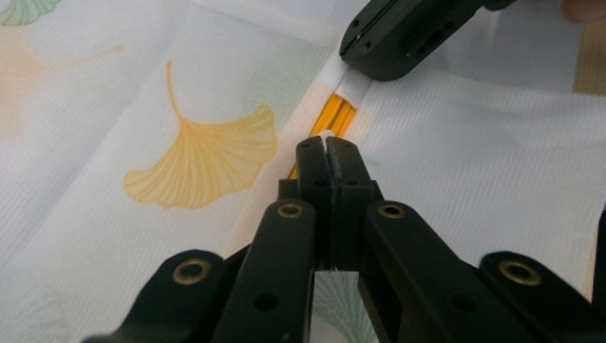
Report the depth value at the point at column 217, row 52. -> 12.5 centimetres.
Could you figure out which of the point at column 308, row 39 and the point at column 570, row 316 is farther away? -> The point at column 308, row 39.
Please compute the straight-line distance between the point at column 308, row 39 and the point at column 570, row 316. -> 12.0 centimetres.
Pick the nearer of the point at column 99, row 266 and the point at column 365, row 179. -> The point at column 365, row 179.
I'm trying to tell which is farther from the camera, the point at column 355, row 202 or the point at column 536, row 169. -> The point at column 536, row 169.
